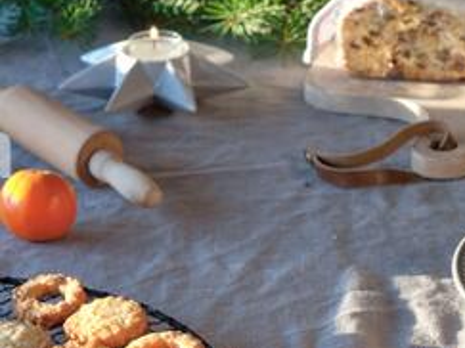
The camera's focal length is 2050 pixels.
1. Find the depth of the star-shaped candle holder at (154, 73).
It's about 5.3 feet away.
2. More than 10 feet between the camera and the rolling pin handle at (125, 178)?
nope
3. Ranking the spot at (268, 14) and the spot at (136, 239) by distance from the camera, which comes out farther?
The spot at (268, 14) lies farther out.
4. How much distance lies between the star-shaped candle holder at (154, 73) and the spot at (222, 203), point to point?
About 0.7 feet, straight-line.
